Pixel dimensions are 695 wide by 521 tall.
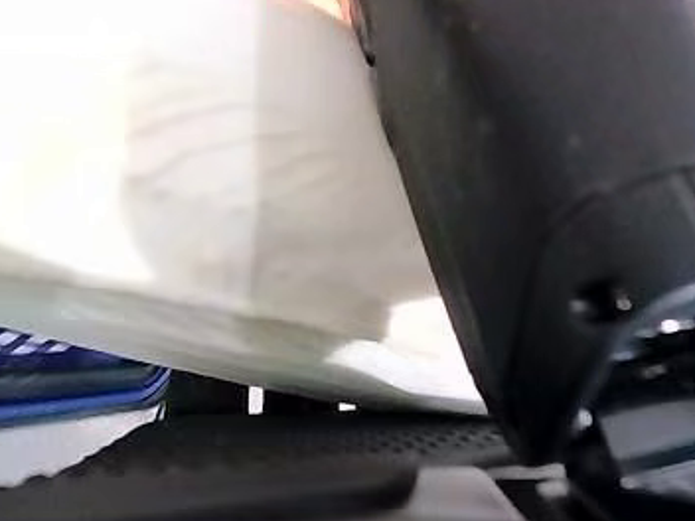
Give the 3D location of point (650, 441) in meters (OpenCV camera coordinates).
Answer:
(0.030, 0.018, 0.059)

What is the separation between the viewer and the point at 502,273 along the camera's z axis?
0.199 ft

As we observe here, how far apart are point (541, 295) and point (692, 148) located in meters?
0.019

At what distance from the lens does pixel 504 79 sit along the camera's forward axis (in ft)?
0.200

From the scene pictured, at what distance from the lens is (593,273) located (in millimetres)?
53

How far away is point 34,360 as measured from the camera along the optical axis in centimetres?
41.8

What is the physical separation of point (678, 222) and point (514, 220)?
1.4 cm

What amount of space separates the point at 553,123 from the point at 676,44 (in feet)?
0.051

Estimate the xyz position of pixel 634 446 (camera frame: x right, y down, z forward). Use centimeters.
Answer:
(2.8, 1.8, 5.9)

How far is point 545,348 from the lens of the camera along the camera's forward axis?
0.188 feet

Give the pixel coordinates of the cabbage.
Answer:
(42, 158)

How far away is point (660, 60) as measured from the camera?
5.8 cm

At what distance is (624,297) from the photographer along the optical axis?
52 millimetres

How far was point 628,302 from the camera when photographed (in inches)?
2.05
